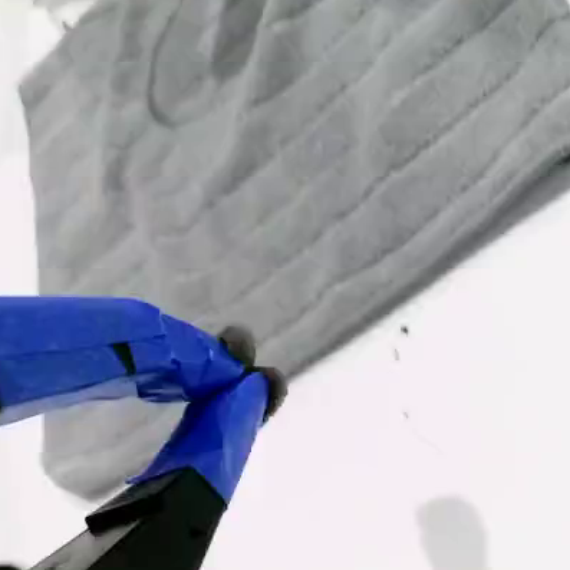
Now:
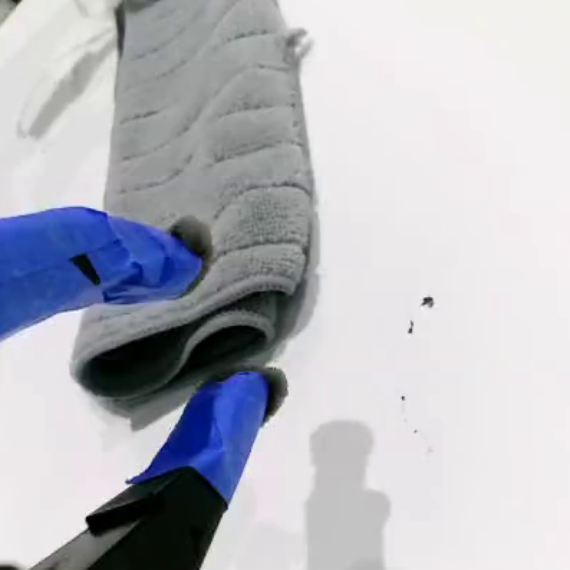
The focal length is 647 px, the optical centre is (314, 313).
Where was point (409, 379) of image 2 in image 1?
[398, 391]
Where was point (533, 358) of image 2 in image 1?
[490, 352]
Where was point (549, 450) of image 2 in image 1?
[522, 422]
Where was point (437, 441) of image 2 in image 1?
[435, 436]
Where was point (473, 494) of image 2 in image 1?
[475, 471]
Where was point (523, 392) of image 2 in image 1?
[490, 381]
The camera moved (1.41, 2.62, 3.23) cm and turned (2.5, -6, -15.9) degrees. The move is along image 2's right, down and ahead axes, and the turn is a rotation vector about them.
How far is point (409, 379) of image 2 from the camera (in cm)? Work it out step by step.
In image 1: (398, 391)
Lens distortion: small
With the camera's turn undone = (398, 391) rotated by (-2.5, 6, 15.9) degrees = (439, 451)
Shift in y = 451 - 379 = 72 px
Pixels from centre = 451 - 313 = 138 px
Depth = (focal length * move down - pixels from centre * move ahead) / shift = (647 * 2.62 - 138 * 3.23) / 72 = (1695.14 - 445.74) / 72 = 1249.4 / 72 = 17.4 cm
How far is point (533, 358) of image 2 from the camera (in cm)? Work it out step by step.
In image 1: (490, 352)
Lens distortion: small
With the camera's turn undone = (490, 352) rotated by (-2.5, 6, 15.9) degrees = (543, 440)
Shift in y = 440 - 358 = 82 px
Pixels from centre = 440 - 313 = 127 px
Depth = (focal length * move down - pixels from centre * move ahead) / shift = (647 * 2.62 - 127 * 3.23) / 82 = (1695.14 - 410.21) / 82 = 1284.93 / 82 = 15.7 cm
